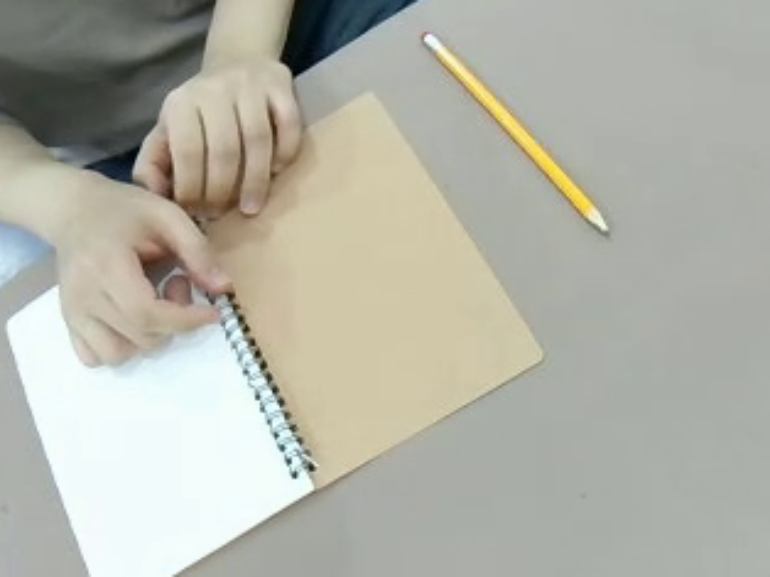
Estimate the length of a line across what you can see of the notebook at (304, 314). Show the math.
Real size ≈ 28.0 cm
Edges: (50, 464), (459, 224)
Apparent size = sqrt((459 - 50)^2 + (464 - 224)^2) = 474 px
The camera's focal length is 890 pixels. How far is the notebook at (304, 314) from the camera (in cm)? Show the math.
Depth = focal length * real size / apparent size = 890 * 28.0 / 474 = 52.6 cm
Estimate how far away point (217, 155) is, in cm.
48.6
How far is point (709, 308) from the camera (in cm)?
43.9
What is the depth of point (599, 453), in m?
0.432
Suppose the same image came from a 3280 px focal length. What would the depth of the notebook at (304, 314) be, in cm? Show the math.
Depth = focal length * real size / apparent size = 3280 * 28.0 / 474 = 193.8 cm
